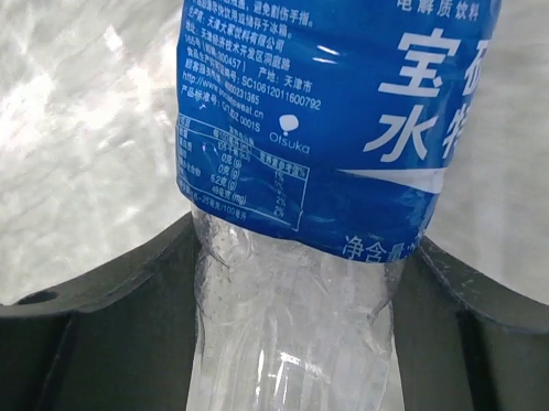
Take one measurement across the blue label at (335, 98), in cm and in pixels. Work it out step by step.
Real size ≈ 6.3 cm
Edges: (178, 66), (464, 125)
Size in the image = √((464 − 178)² + (125 − 66)²) = 292 px
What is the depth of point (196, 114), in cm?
9.5
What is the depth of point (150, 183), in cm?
20.2
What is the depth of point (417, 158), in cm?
8.5
